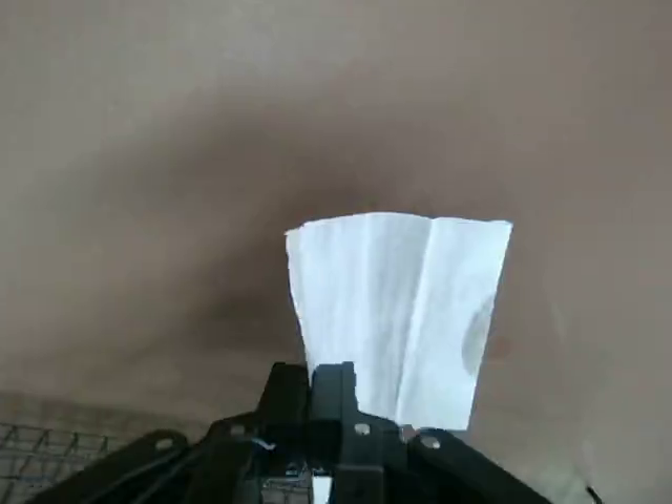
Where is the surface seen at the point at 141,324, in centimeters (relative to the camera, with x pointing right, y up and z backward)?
(-9.6, -3.3, -19.5)

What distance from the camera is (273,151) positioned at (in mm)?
174

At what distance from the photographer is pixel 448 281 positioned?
204 mm

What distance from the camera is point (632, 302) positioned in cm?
23.6

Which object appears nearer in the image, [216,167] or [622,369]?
[216,167]

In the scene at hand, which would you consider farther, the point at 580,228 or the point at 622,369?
the point at 622,369

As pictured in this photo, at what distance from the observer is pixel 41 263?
17.7 cm

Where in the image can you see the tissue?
(404,316)

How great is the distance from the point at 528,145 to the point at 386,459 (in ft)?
0.519

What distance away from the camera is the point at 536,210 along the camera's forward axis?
203 millimetres

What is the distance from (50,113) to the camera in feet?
0.512

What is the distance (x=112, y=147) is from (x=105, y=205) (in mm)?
25

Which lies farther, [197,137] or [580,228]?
[580,228]

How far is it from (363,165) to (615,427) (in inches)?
10.12

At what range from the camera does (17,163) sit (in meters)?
0.160

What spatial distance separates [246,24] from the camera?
6.08 inches

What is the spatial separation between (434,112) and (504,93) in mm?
33

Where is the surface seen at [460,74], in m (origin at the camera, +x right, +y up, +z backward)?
(0.052, 0.078, -0.173)
